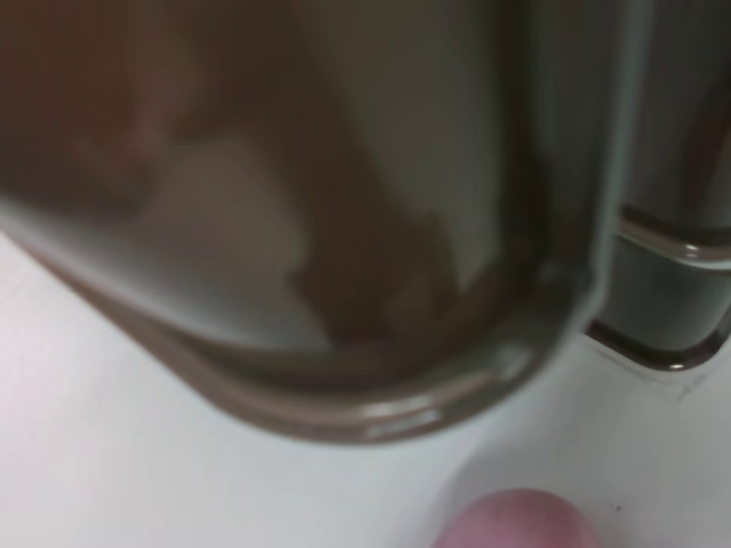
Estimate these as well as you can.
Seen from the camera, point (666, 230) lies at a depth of 14.5 centimeters.
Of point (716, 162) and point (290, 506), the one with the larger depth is point (290, 506).
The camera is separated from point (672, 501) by 23.0 centimeters.
